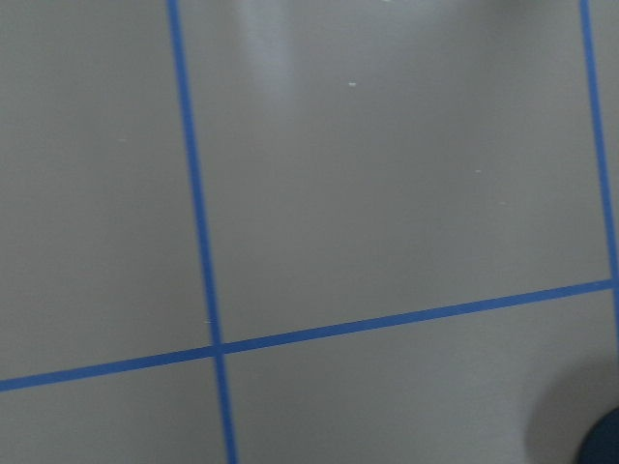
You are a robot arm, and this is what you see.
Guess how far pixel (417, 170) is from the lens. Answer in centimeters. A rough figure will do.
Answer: 44
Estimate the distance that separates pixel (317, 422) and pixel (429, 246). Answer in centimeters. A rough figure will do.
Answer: 20
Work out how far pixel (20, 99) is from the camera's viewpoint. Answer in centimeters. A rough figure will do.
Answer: 40
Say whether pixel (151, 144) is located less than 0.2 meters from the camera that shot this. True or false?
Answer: False.
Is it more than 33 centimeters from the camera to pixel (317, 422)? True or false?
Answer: True.
